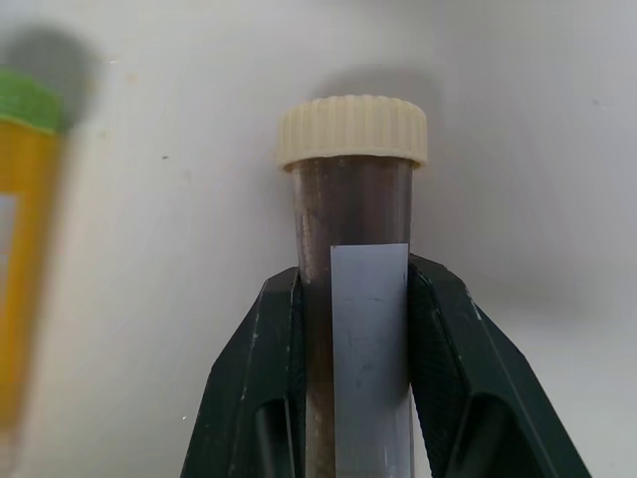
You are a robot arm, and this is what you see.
Input: Depth reading at the spot at [371, 177], in cm? Format: JSON
Output: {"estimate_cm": 7.8}
Input: distance from camera to the spot at [190, 210], in cm? Format: JSON
Output: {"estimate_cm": 10.9}
Input: quick q: the spot at [28, 316] under 20 centimetres from the cam? Format: JSON
Output: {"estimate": true}
Input: What is the distance between the spot at [371, 177] and the spot at [190, 210], measured point to point, in cm? Format: JSON
Output: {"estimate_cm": 5.6}
Input: The spot at [135, 87] — depth, in cm? Format: JSON
Output: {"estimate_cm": 11.0}
